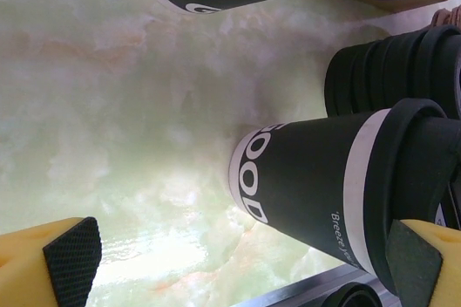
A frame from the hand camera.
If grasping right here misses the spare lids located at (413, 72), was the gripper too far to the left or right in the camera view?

left

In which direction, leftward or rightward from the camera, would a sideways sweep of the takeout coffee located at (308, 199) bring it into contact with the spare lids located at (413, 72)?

rightward

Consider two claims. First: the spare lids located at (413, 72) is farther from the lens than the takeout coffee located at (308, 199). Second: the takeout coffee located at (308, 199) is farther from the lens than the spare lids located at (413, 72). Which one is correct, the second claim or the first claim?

the first claim

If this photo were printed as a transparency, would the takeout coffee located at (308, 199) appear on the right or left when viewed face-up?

right

